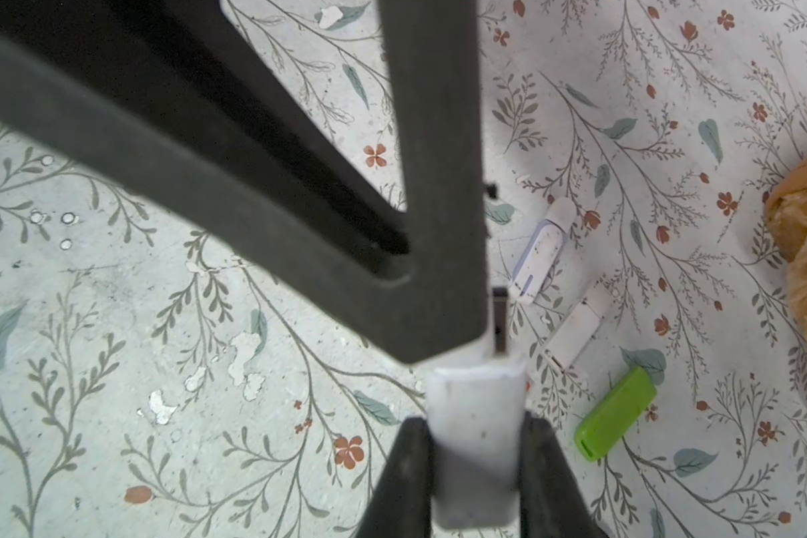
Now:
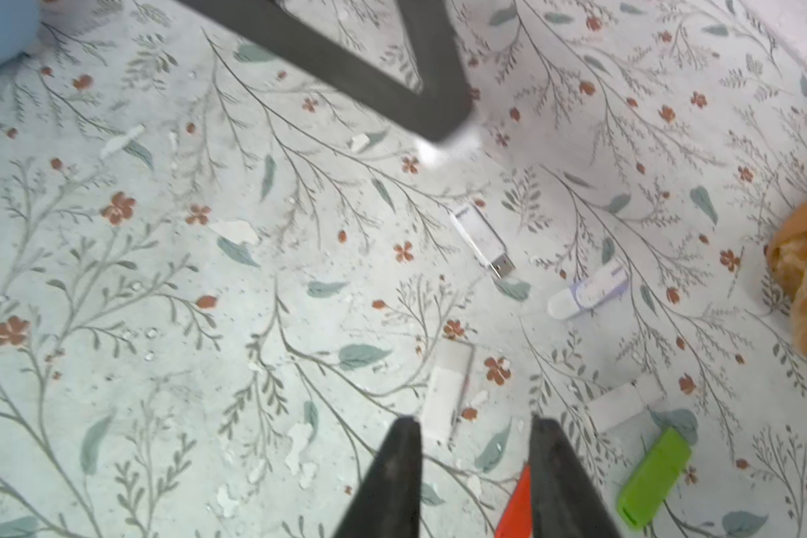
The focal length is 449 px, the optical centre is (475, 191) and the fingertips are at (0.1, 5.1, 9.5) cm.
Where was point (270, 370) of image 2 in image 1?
[213, 272]
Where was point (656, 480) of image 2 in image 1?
[618, 417]
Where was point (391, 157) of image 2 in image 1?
[368, 41]
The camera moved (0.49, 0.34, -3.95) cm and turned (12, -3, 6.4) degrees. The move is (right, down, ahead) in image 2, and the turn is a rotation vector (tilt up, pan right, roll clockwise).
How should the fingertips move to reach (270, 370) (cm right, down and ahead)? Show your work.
Match in image 1: (213, 272)
Lens distortion: small, but non-square pixels can throw off triangulation
Depth by eye ≈ 25.9 cm
Right of the camera ≈ -11.8 cm
Down from the camera ≈ 9.6 cm
Offset = (right, down, depth) - fingertips = (-11.8, 9.6, 25.9) - (0.1, 5.1, 9.5) = (-11.9, 4.5, 16.4) cm
If I closed now, would that point be between the fingertips? no
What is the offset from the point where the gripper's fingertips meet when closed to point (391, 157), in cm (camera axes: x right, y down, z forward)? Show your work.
Match in image 1: (368, 41)
Lens distortion: small
With the camera's turn undone = (368, 41) rotated by (-12, 3, -6.4) degrees = (387, 152)
Disparity in y = 152 - 157 = -5 px, too small to triangulate
Depth by eye ≈ 33.0 cm
Right of the camera ≈ -6.2 cm
Down from the camera ≈ -2.3 cm
Offset = (right, down, depth) - fingertips = (-6.2, -2.3, 33.0) - (0.1, 5.1, 9.5) = (-6.3, -7.4, 23.5) cm
If I closed now, would that point be between the fingertips? no
